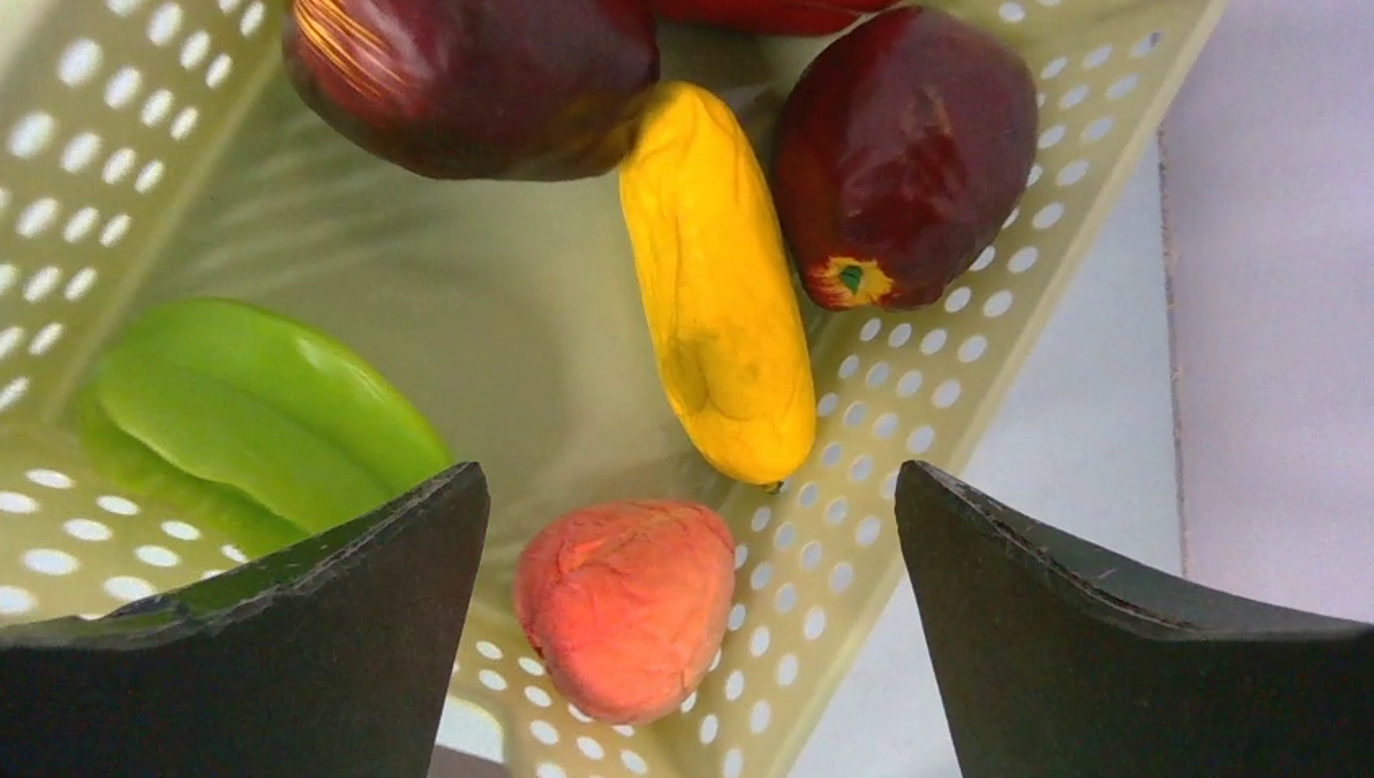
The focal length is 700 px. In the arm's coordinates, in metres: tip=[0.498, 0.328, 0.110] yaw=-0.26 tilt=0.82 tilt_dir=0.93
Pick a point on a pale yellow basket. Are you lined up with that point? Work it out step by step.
Pale yellow basket: at (183, 190)
Where the gripper would land if lowered vertically: (593, 408)
Offset right in the image ~ -0.108 m
Offset up in the image ~ 0.064 m
Image right, in the arm's axes = (cos(yaw), sin(yaw)) = (cos(-0.26), sin(-0.26)) = (0.966, -0.257)
Image up, in the arm's axes = (-sin(yaw), cos(yaw)) = (0.257, 0.966)
Move = offset right * image right + offset up * image up = -0.108 * (0.966, -0.257) + 0.064 * (0.257, 0.966) = (-0.088, 0.090) m
Goal = tip + move = (0.498, 0.328) + (-0.088, 0.090) = (0.410, 0.418) m
Distance to move = sqrt((-0.088)**2 + 0.090**2) = 0.126 m
Lined up (within 0.02 m)? 0.126 >= 0.02, so no
